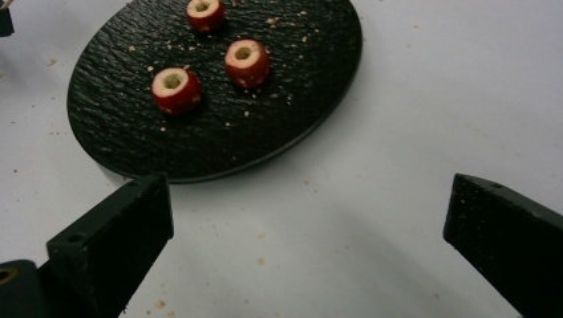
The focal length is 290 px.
am i right that pixel (x=434, y=25) is further from camera than pixel (x=373, y=292)
Options: No | Yes
Answer: Yes
Quick one: pixel (x=32, y=47) or pixel (x=218, y=86), which is farther out from the camera?
Options: pixel (x=218, y=86) | pixel (x=32, y=47)
Answer: pixel (x=32, y=47)
Seen from the camera, which is farther off, pixel (x=340, y=289) or pixel (x=402, y=39)?
Options: pixel (x=402, y=39) | pixel (x=340, y=289)
Answer: pixel (x=402, y=39)
Find the distance between pixel (x=476, y=240) and the camera.
Options: 15.3cm | 2.1cm | 4.0cm | 7.9cm
Answer: 7.9cm
